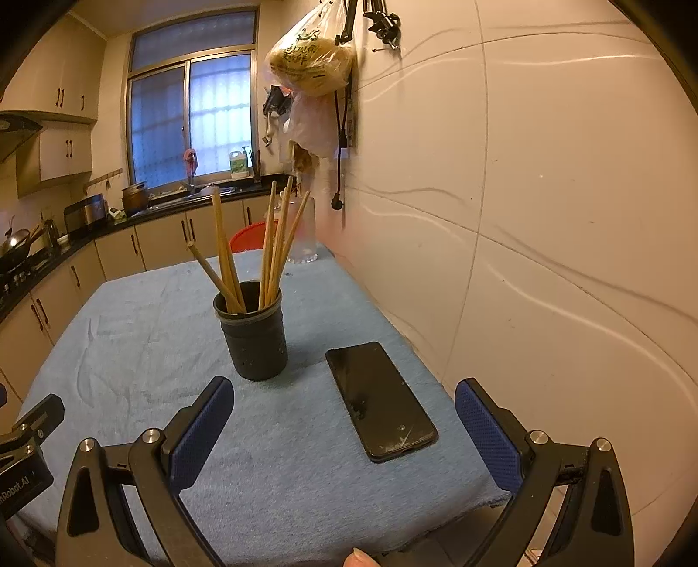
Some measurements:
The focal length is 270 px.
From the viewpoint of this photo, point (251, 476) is 7.8 inches away.
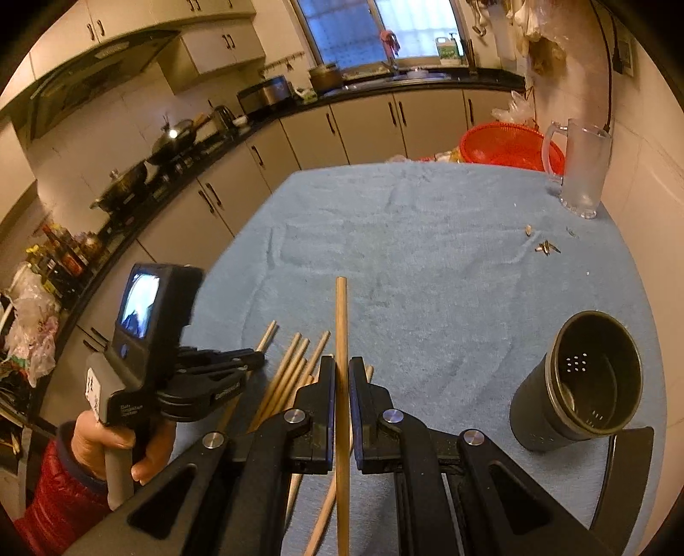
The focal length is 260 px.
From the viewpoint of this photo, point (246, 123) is 55.3 inches away.
